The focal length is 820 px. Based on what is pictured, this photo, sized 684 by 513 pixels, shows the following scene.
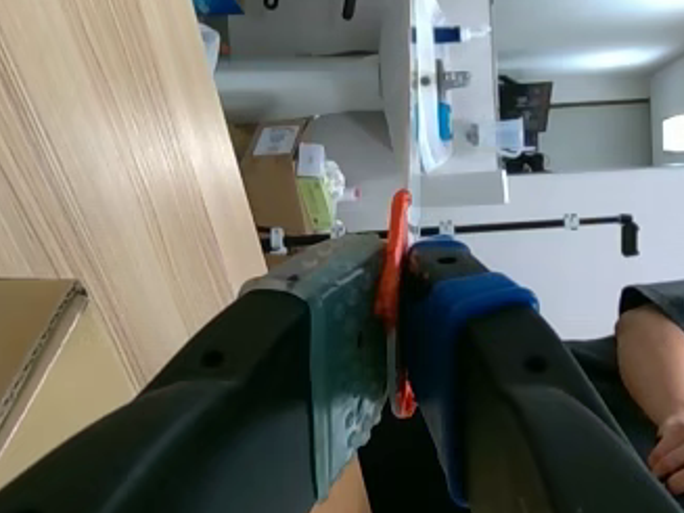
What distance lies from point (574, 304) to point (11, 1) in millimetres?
2374

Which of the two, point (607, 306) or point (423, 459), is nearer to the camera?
point (423, 459)

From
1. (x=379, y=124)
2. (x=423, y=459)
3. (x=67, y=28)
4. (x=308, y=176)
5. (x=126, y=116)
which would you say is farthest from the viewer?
(x=379, y=124)

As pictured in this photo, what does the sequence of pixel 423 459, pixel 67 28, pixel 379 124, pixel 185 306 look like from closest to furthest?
pixel 67 28, pixel 185 306, pixel 423 459, pixel 379 124

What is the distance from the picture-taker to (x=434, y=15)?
7.498 ft

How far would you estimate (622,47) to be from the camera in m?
2.522

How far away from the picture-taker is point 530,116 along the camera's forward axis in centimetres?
258.8

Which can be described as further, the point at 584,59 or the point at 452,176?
the point at 584,59

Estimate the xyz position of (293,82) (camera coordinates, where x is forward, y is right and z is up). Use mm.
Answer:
(2311, -128, 481)

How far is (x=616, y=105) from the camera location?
2.557 meters

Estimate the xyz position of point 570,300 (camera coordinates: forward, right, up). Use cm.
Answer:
(253.0, 72.1, -14.0)

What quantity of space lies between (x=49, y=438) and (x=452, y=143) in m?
2.340

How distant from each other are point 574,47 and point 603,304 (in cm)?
83.0

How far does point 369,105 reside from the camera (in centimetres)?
232.7

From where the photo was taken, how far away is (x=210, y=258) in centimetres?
52.4

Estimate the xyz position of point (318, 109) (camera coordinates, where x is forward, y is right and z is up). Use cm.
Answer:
(233.7, -6.0, 41.2)

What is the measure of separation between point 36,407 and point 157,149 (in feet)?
1.058

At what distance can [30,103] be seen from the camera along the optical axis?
0.338m

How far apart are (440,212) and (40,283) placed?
85.46 inches

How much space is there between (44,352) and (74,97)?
24.4cm

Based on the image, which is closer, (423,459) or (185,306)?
(185,306)

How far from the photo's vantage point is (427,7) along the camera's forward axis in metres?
2.217

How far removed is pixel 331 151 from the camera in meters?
2.412
